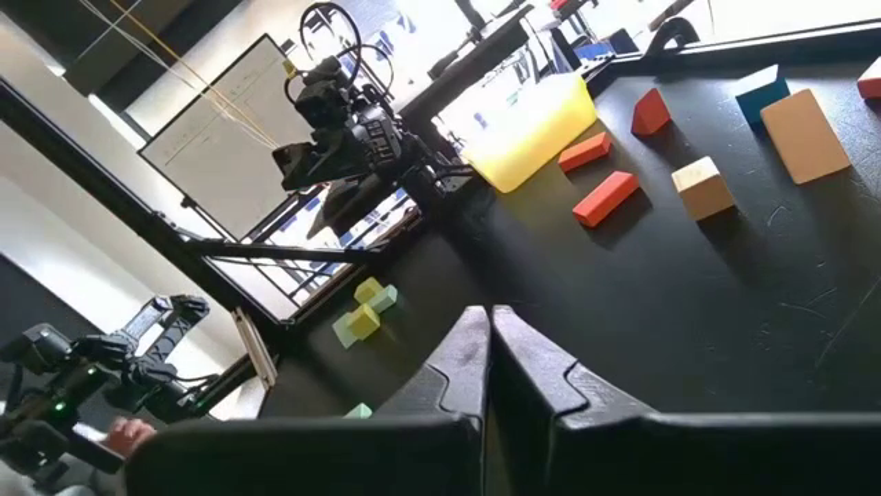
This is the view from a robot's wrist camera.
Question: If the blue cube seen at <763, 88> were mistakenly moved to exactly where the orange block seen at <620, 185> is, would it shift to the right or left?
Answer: Left

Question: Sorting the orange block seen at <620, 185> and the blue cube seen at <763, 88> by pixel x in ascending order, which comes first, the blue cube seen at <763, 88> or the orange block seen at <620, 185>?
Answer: The orange block

